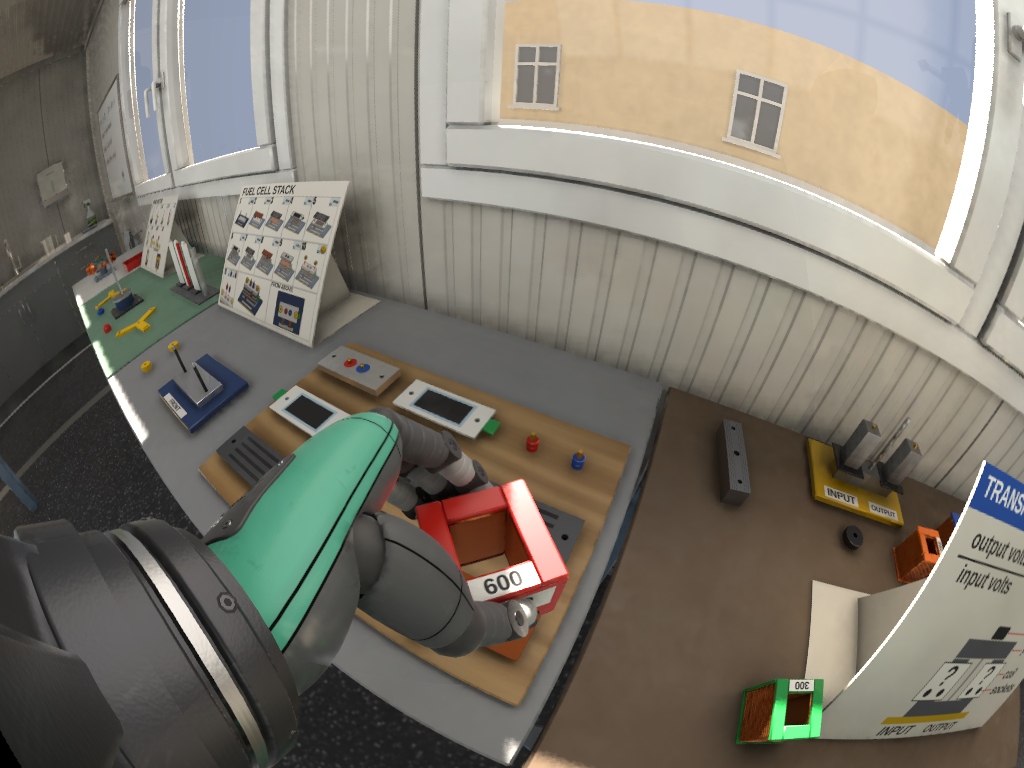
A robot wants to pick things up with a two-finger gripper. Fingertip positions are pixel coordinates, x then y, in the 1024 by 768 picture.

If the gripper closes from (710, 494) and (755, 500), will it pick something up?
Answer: No

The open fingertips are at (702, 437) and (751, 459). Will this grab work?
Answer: Yes

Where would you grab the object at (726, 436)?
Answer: [[707, 470], [750, 476]]

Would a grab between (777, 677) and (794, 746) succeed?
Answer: Yes

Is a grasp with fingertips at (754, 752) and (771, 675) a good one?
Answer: Yes

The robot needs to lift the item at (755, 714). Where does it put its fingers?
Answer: [[773, 752], [782, 675]]

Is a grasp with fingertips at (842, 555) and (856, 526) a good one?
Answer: Yes

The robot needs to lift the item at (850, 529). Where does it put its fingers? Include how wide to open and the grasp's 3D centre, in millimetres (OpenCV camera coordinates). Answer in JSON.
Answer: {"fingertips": [[839, 525], [859, 556]], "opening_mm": 57, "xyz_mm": [458, 212, 349]}

